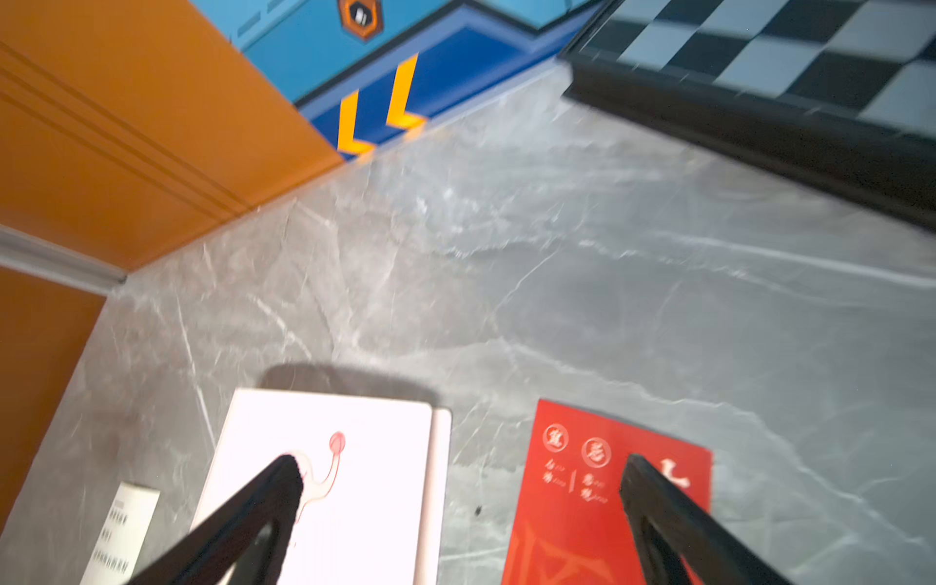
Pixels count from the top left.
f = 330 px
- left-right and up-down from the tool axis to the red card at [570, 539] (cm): right by 6 and down by 11
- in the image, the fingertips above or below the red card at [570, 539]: above
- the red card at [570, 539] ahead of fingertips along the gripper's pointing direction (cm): 4
